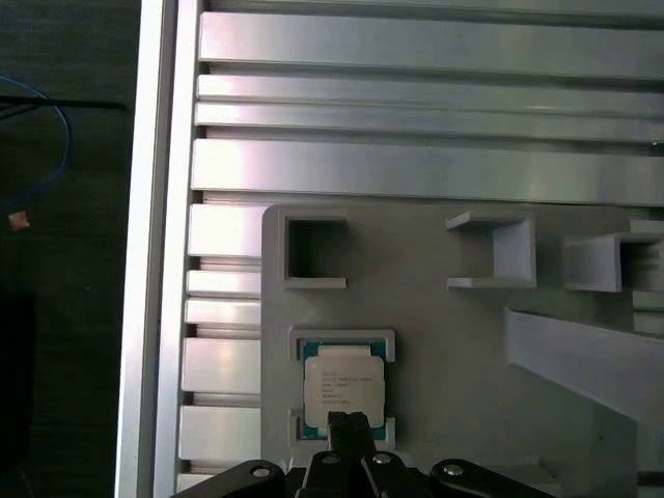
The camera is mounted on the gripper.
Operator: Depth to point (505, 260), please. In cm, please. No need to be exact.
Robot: Maybe 22 centimetres.
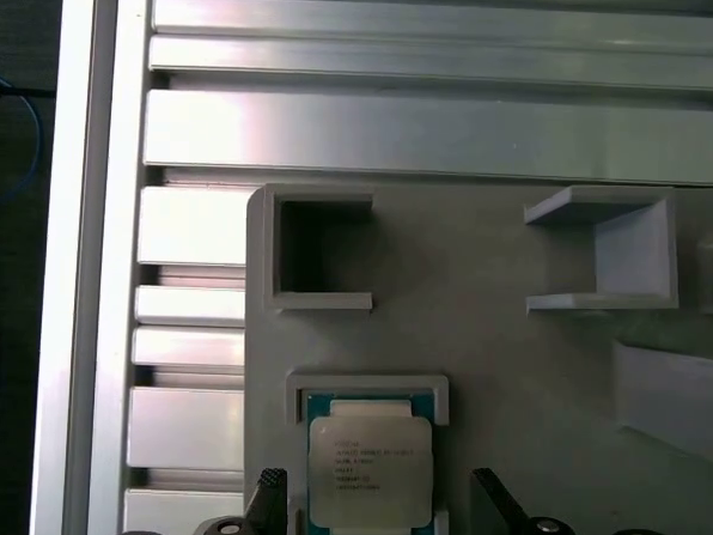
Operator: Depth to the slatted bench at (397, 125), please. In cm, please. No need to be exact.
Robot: Maybe 19 centimetres.
